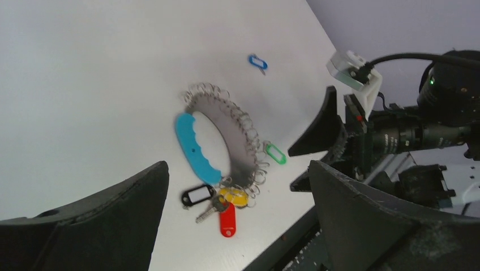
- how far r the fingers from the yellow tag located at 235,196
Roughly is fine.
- 0.22 meters
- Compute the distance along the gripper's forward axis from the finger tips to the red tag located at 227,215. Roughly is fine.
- 0.05 meters
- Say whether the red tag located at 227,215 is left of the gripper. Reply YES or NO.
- YES
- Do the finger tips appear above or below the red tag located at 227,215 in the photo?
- above
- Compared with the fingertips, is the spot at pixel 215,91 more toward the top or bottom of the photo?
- top
